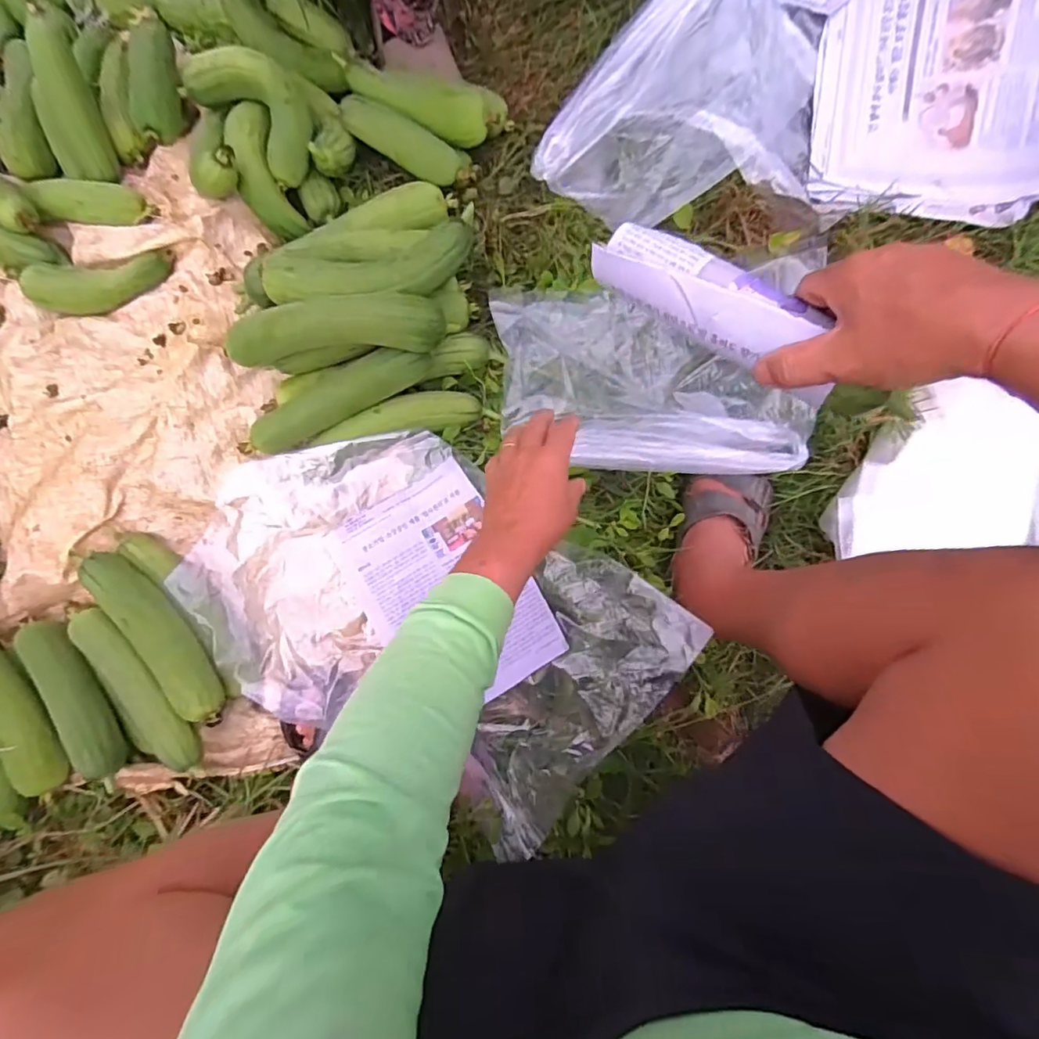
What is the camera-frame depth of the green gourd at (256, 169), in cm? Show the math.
Opposite edges: (236, 105), (286, 241)
True span parallel to the image plane: about 18.7 cm
Apparent span = sqrt((286 - 236)^2 + (241 - 105)^2) = 145 px
Focal length: about 540 px
Depth = focal length * true span / apparent span = 540 * 18.7 / 145 = 69.6 cm
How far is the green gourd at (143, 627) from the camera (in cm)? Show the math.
Opposite edges: (97, 552), (218, 714)
True span parallel to the image plane: about 24.3 cm
Apparent span = sqrt((218 - 97)^2 + (714 - 552)^2) = 202 px
Depth = focal length * true span / apparent span = 540 * 24.3 / 202 = 65.0 cm
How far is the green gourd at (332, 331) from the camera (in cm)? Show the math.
Opposite edges: (226, 339), (444, 317)
True span parallel to the image plane: about 24.1 cm
Apparent span = sqrt((444 - 226)^2 + (339 - 317)^2) = 219 px
Depth = focal length * true span / apparent span = 540 * 24.1 / 219 = 59.4 cm
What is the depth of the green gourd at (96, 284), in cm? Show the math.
Opposite edges: (19, 287), (173, 269)
True span parallel to the image plane: about 20.3 cm
Apparent span = sqrt((173 - 19)^2 + (287 - 269)^2) = 155 px
Depth = focal length * true span / apparent span = 540 * 20.3 / 155 = 70.7 cm
